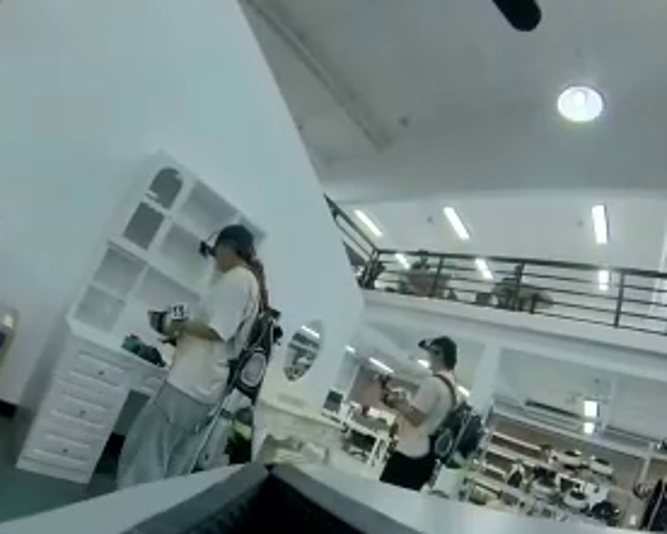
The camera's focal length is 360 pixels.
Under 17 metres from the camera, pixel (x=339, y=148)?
Yes.

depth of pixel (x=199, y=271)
2.3 metres.

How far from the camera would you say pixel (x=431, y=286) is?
6.1 metres.

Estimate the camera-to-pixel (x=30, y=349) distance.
1.6 metres.

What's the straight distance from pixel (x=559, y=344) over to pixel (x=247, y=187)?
4.0 metres.

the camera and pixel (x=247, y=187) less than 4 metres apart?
Yes.

